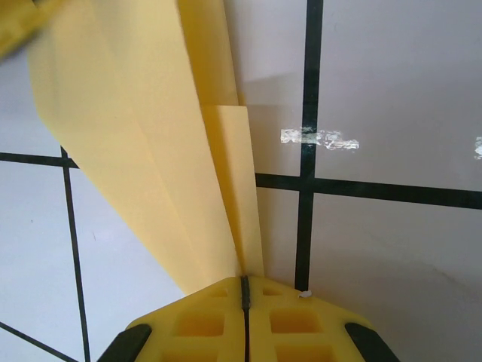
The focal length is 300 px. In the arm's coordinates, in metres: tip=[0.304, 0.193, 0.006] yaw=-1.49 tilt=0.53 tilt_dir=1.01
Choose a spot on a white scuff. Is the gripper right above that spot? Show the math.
White scuff: at (332, 139)
Going straight down, the gripper lands at: (248, 292)
Error right in the picture: about 0.025 m
Error up in the picture: about 0.047 m
Picture right, in the arm's axes = (cos(yaw), sin(yaw)) = (cos(-1.49), sin(-1.49)) = (0.081, -0.997)
Picture up, in the arm's axes = (-sin(yaw), cos(yaw)) = (0.997, 0.081)
Move = error right * picture right + error up * picture up = 0.025 * (0.081, -0.997) + 0.047 * (0.997, 0.081) = (0.049, -0.021) m
Goal = tip + move = (0.304, 0.193) + (0.049, -0.021) = (0.353, 0.172) m
Length of the move = sqrt(0.049^2 + (-0.021)^2) = 0.053 m
Lined up (within 0.02 m)? 0.053 >= 0.02, so no
